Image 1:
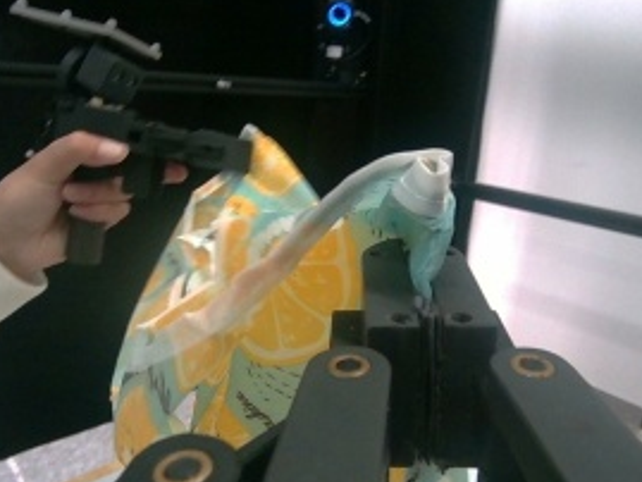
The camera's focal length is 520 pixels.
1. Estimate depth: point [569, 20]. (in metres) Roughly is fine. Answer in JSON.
{"value_m": 1.6}
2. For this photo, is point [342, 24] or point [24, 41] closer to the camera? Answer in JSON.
{"value": "point [24, 41]"}
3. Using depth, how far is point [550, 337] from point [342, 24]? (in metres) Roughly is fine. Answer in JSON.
{"value_m": 1.3}
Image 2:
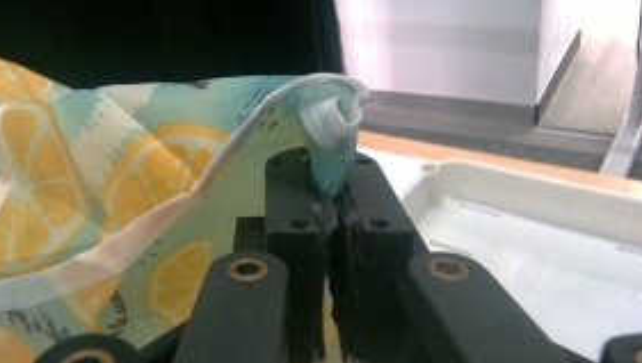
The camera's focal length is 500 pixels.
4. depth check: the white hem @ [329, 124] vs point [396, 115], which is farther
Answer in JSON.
{"value": "point [396, 115]"}
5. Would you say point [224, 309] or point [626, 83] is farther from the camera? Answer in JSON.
{"value": "point [626, 83]"}
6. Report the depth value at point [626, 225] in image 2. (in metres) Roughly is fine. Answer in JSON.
{"value_m": 0.4}
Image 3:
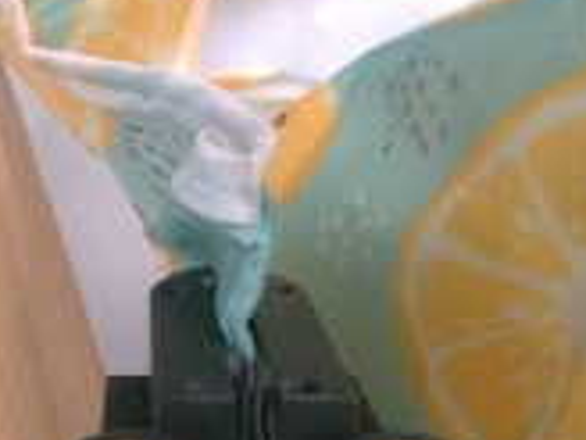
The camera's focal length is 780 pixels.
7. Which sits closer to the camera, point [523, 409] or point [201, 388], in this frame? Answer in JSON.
{"value": "point [201, 388]"}
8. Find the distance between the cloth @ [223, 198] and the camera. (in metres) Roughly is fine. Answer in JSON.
{"value_m": 0.1}
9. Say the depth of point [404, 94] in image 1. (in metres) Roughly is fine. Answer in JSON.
{"value_m": 1.6}
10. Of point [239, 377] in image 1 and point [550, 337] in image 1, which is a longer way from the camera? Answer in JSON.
{"value": "point [550, 337] in image 1"}
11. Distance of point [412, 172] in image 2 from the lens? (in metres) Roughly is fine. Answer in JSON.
{"value_m": 0.5}
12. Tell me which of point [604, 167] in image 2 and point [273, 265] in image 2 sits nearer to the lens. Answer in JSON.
{"value": "point [273, 265] in image 2"}
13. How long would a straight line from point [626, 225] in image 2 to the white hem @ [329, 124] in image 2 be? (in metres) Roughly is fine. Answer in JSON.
{"value_m": 0.4}
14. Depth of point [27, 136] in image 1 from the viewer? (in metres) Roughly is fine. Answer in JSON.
{"value_m": 1.1}
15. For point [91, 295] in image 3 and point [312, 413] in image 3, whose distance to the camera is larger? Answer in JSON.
{"value": "point [91, 295] in image 3"}
